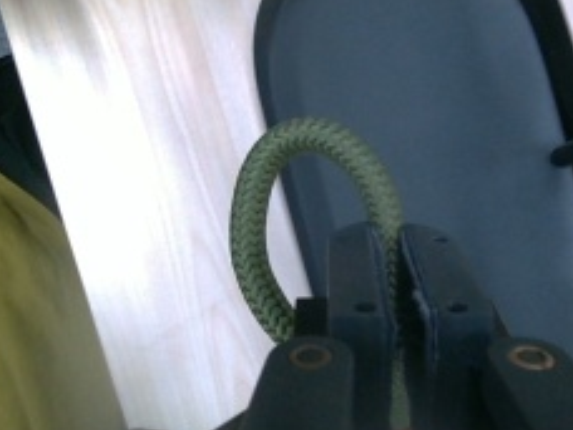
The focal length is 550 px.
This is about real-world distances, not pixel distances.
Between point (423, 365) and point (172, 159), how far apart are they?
25.0 cm

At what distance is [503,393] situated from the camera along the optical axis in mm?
64

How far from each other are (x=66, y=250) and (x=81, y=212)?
81mm

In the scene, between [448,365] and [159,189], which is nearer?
[448,365]

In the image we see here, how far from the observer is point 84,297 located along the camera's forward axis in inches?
14.88

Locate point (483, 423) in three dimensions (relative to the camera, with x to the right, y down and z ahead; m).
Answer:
(0.029, 0.030, 0.076)

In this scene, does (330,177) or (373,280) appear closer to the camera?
(373,280)

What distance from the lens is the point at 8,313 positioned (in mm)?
358

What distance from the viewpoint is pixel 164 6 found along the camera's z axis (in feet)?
1.028

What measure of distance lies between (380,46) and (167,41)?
0.387 feet

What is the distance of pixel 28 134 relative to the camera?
0.423 m

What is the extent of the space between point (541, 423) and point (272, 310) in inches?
2.43

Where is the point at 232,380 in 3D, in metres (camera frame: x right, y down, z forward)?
(-0.029, 0.093, 0.305)

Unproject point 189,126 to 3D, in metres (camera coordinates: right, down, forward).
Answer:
(-0.052, -0.048, 0.310)

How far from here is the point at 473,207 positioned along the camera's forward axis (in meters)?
0.283

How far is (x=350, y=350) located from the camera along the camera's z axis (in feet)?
0.232

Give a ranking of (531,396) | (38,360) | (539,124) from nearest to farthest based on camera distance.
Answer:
(531,396)
(539,124)
(38,360)

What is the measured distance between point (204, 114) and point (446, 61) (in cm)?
13.4

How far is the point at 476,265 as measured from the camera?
0.929 feet

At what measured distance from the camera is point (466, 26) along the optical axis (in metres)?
0.285

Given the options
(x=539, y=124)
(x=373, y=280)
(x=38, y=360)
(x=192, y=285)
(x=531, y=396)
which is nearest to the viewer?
(x=531, y=396)

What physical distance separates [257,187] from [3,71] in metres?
0.464

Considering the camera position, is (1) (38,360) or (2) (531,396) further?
(1) (38,360)
